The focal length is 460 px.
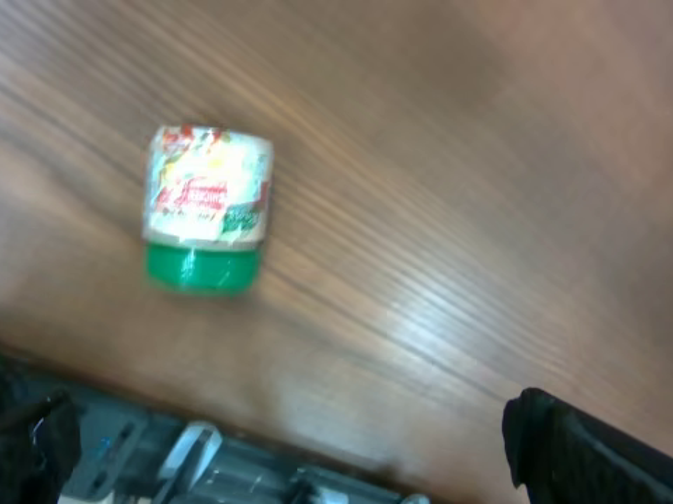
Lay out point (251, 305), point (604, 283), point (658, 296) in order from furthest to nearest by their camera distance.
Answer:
point (658, 296)
point (604, 283)
point (251, 305)

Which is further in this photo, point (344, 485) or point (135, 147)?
point (344, 485)

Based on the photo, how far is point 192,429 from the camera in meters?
0.29

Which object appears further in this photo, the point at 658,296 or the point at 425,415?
the point at 658,296

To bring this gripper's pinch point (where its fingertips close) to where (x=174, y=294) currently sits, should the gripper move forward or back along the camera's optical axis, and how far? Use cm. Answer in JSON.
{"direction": "forward", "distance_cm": 20.1}

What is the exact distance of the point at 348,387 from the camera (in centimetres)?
36.2

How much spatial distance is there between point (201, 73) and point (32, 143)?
108 mm

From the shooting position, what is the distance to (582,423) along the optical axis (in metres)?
0.08

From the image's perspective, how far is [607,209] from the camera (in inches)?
17.61

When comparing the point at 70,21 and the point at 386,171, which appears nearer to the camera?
the point at 70,21

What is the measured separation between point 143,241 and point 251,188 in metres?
0.09

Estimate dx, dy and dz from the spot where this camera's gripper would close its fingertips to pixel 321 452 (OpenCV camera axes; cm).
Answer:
(-0.4, 12.7, 26.7)

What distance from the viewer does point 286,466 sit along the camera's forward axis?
0.33 m

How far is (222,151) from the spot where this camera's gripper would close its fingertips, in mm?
166

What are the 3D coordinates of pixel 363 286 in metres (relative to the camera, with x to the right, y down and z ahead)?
(0.020, 0.026, 0.353)

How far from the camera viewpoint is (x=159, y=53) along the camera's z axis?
0.27 metres

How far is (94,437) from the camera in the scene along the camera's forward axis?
0.26 m

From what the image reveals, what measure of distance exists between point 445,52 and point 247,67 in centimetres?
15.4

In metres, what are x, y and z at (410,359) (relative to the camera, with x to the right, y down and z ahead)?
(0.060, 0.089, 0.382)

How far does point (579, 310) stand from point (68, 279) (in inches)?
17.36

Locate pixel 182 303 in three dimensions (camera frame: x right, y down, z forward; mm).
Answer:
(-104, 34, 299)

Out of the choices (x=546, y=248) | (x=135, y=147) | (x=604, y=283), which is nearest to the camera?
(x=135, y=147)

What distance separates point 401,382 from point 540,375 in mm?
154

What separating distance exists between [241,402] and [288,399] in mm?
36

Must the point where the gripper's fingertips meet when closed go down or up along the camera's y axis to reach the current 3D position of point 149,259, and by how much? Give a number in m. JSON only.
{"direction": "up", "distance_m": 0.030}

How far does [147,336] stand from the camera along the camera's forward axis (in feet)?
0.96

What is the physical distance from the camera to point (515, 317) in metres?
0.42
